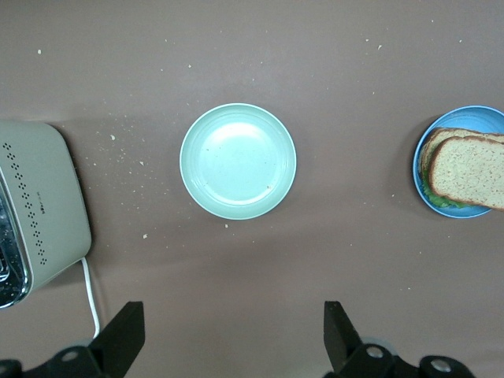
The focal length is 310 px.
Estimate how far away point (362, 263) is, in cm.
57.8
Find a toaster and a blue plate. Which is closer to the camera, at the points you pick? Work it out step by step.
Toaster: at (44, 224), depth: about 41.9 cm
Blue plate: at (237, 153), depth: about 53.2 cm
Depths: 41.9 < 53.2
Closer: toaster
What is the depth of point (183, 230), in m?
0.56
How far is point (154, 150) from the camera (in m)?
0.53
